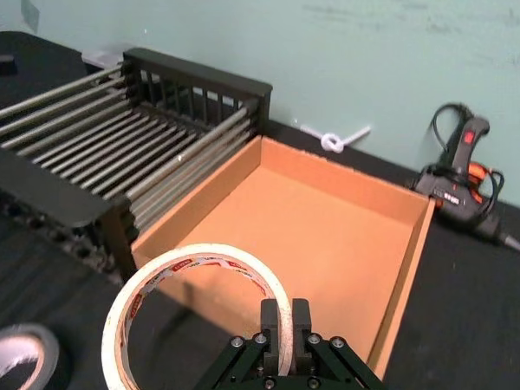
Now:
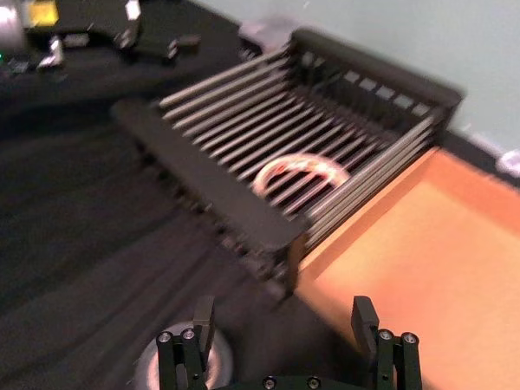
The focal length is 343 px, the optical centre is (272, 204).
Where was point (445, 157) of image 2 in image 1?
[269, 141]
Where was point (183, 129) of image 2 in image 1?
[15, 149]
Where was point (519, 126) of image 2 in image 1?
[329, 112]
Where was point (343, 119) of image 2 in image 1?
[186, 126]
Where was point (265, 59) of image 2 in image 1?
[97, 77]
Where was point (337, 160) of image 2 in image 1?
hidden
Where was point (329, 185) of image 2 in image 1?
hidden
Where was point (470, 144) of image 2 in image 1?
[300, 133]
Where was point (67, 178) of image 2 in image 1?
out of view
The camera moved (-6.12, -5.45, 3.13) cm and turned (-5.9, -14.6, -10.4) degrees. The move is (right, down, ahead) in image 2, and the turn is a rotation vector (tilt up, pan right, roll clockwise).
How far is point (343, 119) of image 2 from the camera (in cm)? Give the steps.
Same point in image 1: (186, 126)
Lens distortion: small
Without the rotation = (186, 126) rotated by (5.9, 14.6, 10.4) degrees = (292, 84)
Shift in x = 292 − 343 = -51 px
Pixels from centre = 292 − 272 = 20 px
Depth = (focal length × move right − pixels from centre × move ahead) ÷ shift = (343 × (-6.12) − 20 × 3.13) ÷ (-51) = (-2099.16 − 62.6) ÷ (-51) = -2161.76 ÷ (-51) = 42.4 cm
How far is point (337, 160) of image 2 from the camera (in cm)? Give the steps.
Same point in image 1: hidden, so can't triangulate
Depth ≈ 37.6 cm
